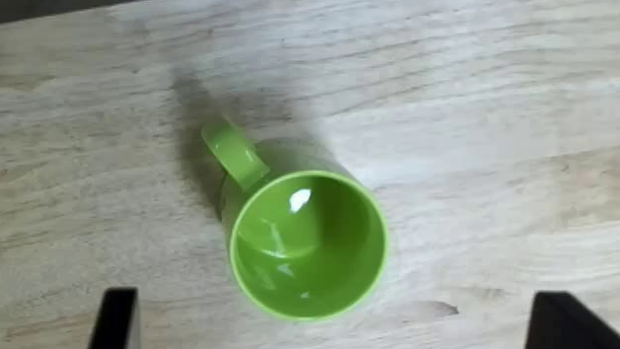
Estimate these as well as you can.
lens-to-surface at (166, 330) distance (cm): 48.3
distance from camera to the surface at (188, 272) (cm): 47.5
camera proximity the surface at (270, 37) vs the surface at (602, 224): surface at (270, 37)
